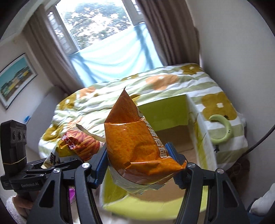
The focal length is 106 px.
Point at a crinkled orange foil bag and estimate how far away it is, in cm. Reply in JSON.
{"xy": [136, 144], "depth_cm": 9.0}
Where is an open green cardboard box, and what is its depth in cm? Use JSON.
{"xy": [165, 114], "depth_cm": 35.3}
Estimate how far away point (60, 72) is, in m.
1.146
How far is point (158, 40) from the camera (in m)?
0.953
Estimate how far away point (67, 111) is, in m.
1.126
